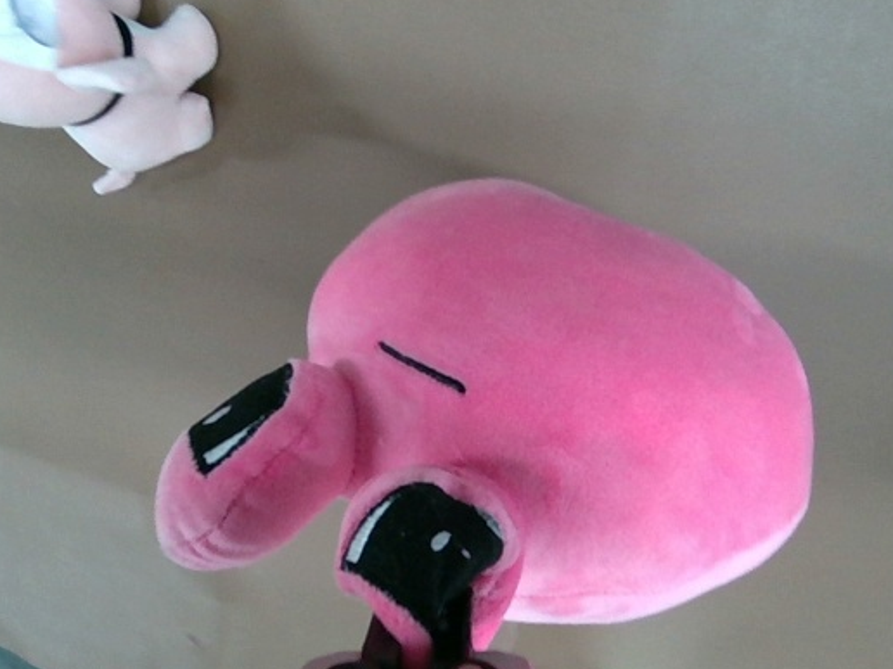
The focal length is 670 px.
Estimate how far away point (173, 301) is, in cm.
55.8
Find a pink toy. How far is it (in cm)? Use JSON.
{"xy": [556, 410], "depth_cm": 17.1}
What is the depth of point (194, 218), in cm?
52.2
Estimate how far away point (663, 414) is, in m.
0.177
